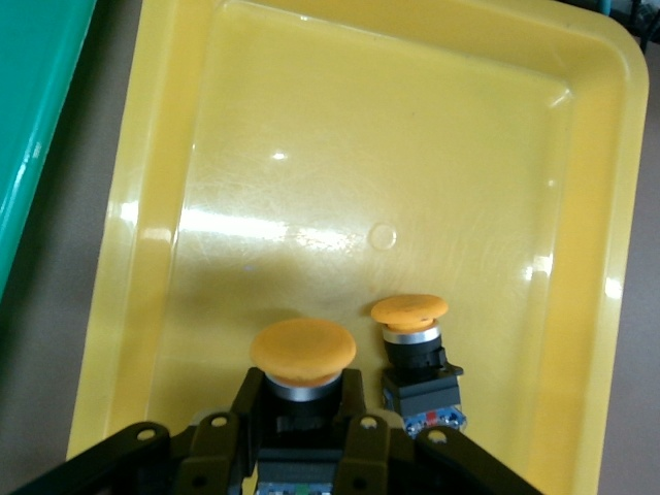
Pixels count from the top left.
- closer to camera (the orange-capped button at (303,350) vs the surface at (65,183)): the orange-capped button at (303,350)
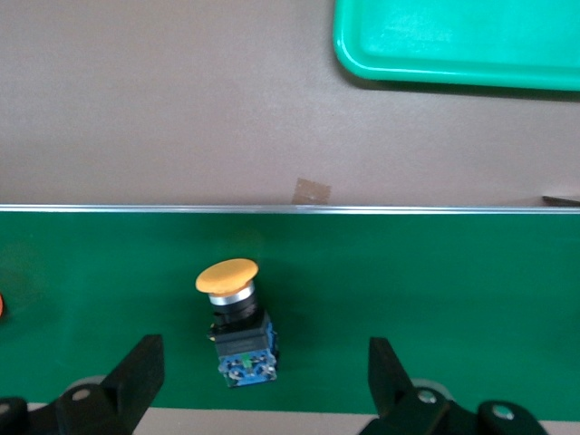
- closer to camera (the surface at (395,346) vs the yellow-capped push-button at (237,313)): the yellow-capped push-button at (237,313)
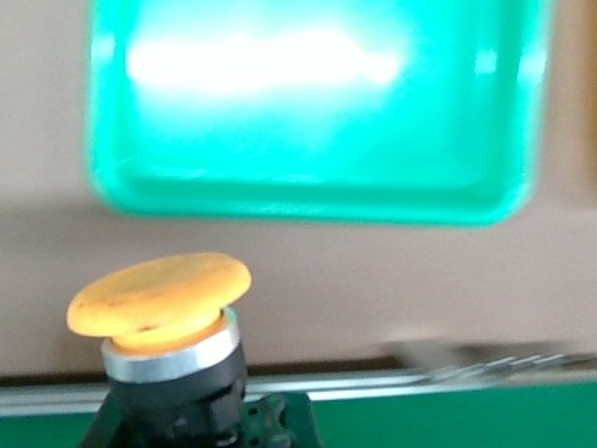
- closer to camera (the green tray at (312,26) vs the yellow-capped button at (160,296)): the yellow-capped button
